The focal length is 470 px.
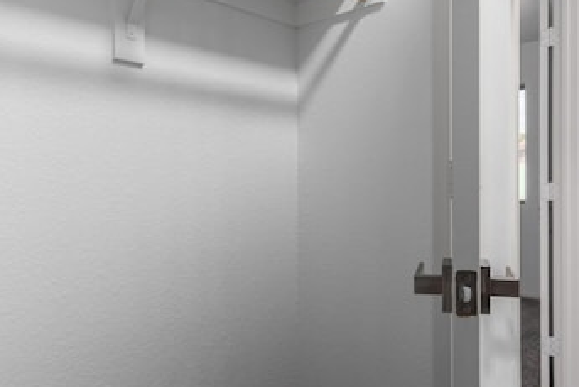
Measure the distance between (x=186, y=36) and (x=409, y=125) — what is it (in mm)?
704

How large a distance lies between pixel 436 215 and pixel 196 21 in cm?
90

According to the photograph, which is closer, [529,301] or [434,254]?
[434,254]

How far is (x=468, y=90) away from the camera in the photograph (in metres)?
0.76

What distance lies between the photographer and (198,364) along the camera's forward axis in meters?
1.46

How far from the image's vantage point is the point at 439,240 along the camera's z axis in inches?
47.3

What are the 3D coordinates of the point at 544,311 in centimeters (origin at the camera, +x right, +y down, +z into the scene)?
(124, 57, 220)

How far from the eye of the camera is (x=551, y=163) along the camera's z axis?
2163mm

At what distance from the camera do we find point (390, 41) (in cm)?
138

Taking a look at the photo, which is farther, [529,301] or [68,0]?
[529,301]

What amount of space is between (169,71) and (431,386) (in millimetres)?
1155

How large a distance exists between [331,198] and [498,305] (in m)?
0.63

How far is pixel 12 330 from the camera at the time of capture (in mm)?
1142

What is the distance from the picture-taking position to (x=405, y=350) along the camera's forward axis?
1.39 metres

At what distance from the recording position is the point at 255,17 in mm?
1512

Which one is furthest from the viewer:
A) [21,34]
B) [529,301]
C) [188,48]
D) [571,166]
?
[529,301]

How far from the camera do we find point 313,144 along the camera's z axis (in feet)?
5.29

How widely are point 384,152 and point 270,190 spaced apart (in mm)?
416

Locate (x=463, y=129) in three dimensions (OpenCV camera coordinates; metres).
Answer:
(0.30, -0.11, 0.77)

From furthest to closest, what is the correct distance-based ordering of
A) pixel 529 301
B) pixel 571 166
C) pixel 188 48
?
pixel 529 301
pixel 571 166
pixel 188 48

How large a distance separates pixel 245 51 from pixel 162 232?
617mm

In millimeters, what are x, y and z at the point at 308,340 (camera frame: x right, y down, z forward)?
(74, 503, 1680)
